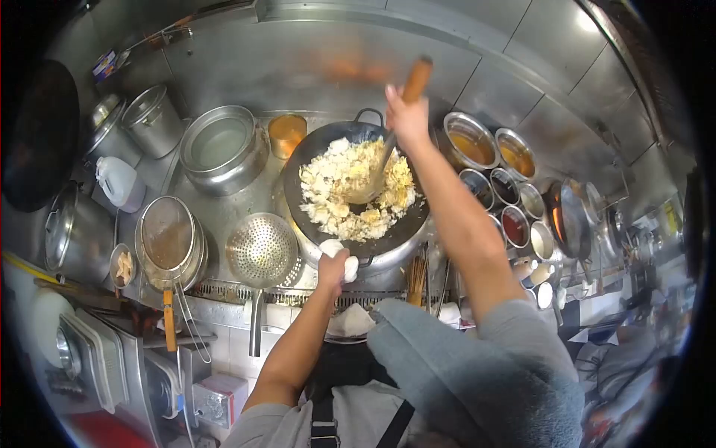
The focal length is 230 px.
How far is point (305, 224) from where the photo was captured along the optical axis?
64.6cm

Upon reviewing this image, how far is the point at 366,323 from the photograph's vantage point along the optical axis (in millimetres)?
610

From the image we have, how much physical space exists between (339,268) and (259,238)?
0.355m

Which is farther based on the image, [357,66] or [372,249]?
[357,66]

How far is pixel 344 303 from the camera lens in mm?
745

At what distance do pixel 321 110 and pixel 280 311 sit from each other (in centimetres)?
87.4

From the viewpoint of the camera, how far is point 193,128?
70.5 cm

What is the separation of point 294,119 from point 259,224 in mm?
428

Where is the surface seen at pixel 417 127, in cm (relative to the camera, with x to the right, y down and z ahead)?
(10.3, -16.0, 33.4)

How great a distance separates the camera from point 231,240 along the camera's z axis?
67.3 centimetres

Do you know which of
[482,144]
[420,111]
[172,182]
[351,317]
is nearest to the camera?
[420,111]

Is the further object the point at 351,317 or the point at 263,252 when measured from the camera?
the point at 263,252

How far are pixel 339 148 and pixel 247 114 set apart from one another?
1.439 ft

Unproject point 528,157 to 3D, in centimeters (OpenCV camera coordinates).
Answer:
(88.5, -35.1, 86.2)

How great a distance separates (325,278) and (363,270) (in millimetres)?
319

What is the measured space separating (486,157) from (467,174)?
0.255 m

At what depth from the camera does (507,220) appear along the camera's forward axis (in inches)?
32.59

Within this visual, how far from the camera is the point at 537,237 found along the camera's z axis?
0.933 m

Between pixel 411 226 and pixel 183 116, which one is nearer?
pixel 411 226

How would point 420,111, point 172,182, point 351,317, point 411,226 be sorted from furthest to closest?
point 172,182, point 411,226, point 351,317, point 420,111

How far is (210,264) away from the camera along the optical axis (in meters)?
0.708

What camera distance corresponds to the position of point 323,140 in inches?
27.49

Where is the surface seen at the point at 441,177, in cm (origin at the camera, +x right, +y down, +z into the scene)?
(14.3, -7.9, 34.4)
